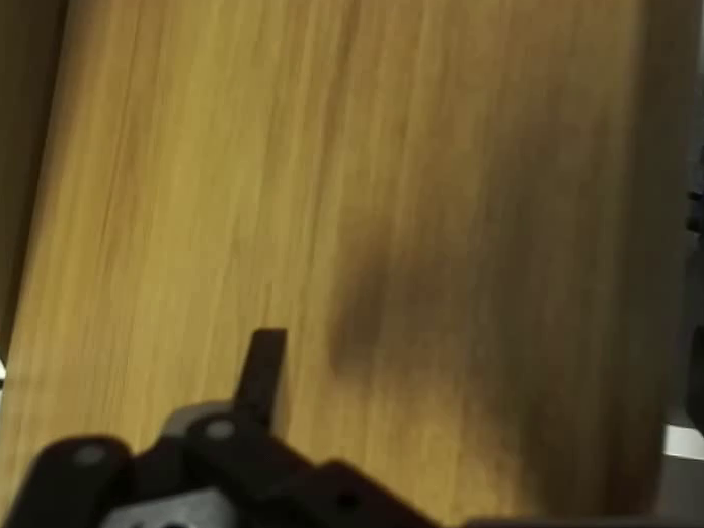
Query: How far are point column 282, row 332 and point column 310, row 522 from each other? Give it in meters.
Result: 0.066 m
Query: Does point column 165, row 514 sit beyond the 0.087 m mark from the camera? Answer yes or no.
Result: yes
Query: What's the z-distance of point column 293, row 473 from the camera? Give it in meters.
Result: 0.100 m
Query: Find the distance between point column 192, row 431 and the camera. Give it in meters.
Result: 0.114 m
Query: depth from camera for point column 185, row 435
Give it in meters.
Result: 0.114 m
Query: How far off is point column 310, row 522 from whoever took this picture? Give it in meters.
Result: 0.089 m
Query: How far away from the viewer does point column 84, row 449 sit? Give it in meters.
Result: 0.107 m
